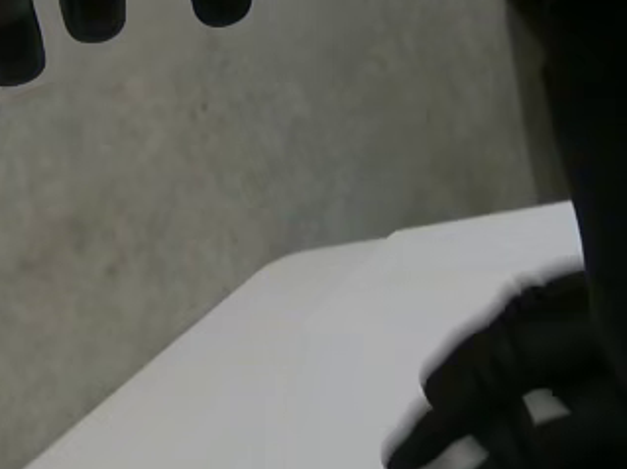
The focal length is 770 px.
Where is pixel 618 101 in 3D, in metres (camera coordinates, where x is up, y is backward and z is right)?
(0.024, -0.150, 0.056)

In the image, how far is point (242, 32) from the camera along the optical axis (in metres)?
1.005

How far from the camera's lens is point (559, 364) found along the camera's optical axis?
0.229 meters

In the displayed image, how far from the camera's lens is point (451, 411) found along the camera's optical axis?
0.241 meters

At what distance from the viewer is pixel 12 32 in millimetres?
174

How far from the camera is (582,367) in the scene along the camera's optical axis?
0.745 ft

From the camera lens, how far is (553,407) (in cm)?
22.9

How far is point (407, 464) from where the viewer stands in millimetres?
256

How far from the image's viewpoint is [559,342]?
23.1cm

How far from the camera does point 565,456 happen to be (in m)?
0.216

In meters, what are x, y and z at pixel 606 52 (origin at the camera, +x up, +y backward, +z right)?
(0.033, -0.148, 0.052)
